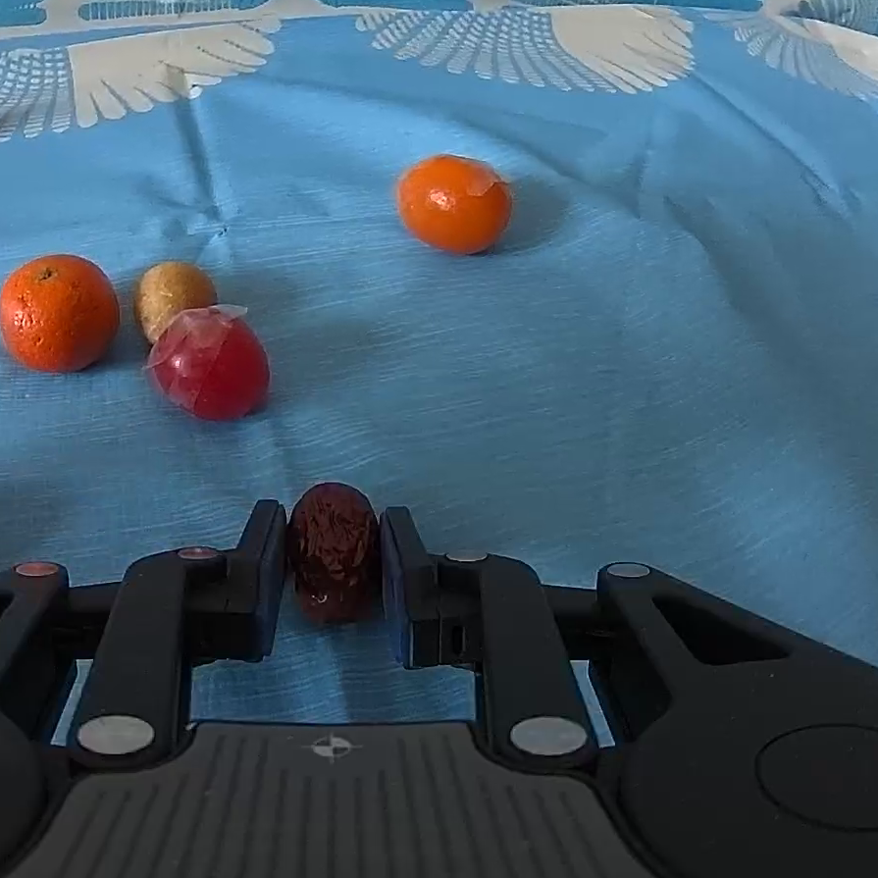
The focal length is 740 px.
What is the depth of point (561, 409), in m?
0.20
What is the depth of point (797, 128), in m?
0.37
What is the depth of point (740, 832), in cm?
4.0
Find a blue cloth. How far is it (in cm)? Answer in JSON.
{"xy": [685, 381], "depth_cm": 20.4}
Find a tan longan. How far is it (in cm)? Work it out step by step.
Pixel: (173, 299)
Edges: (134, 317), (203, 271)
Size in the image = sqrt((203 - 134)^2 + (317 - 271)^2) = 83 px
True size ≈ 2.5 cm
Distance = focal length * true size / size in the image = 740 * 2.5 / 83 = 22.3 cm
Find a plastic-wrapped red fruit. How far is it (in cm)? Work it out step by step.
Pixel: (209, 363)
Edges: (149, 374), (267, 355)
Size in the image = sqrt((267 - 149)^2 + (374 - 355)^2) = 120 px
True size ≈ 3.3 cm
Distance = focal length * true size / size in the image = 740 * 3.3 / 120 = 20.4 cm
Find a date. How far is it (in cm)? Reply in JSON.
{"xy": [335, 564], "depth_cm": 12.8}
